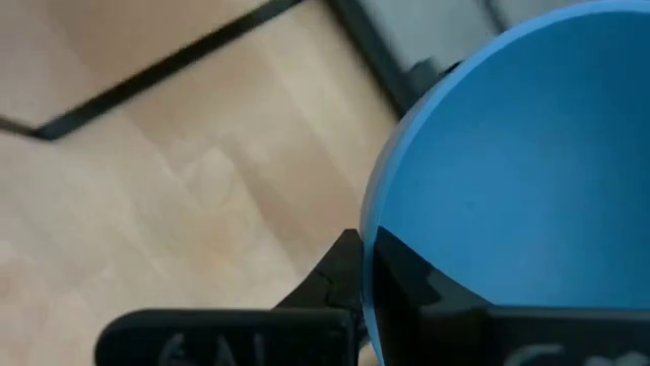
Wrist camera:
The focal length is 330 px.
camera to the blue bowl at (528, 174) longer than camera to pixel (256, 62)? No.
